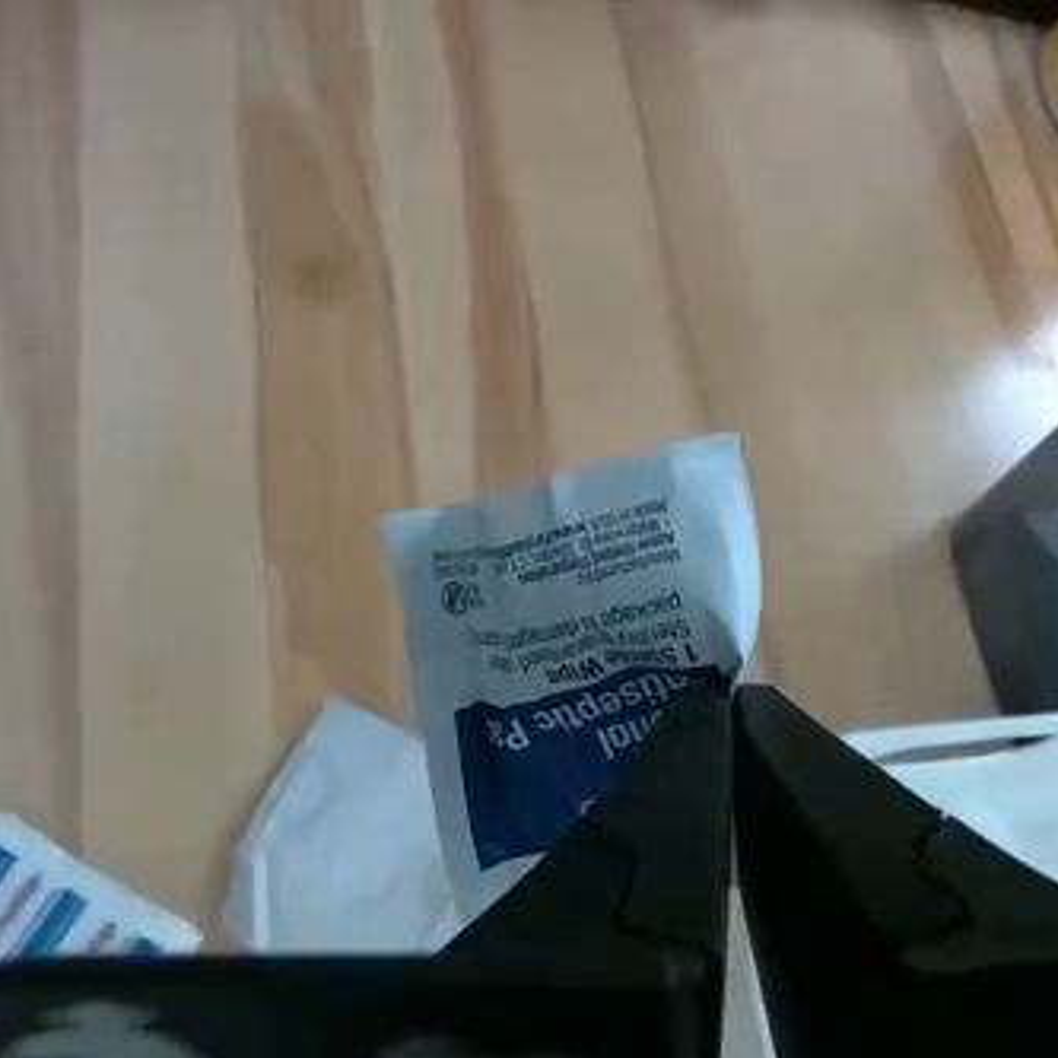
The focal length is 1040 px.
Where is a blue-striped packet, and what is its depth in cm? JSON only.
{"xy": [17, 903], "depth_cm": 22.6}
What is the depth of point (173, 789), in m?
0.249
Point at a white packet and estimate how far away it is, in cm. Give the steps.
Location: (583, 576)
Edges: (421, 711), (754, 644)
Size in the image = sqrt((754 - 421)^2 + (711 - 644)^2) = 340 px
True size: about 4.0 cm
Depth = focal length * true size / size in the image = 1040 * 4.0 / 340 = 12.2 cm
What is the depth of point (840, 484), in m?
0.362
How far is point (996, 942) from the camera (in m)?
0.060
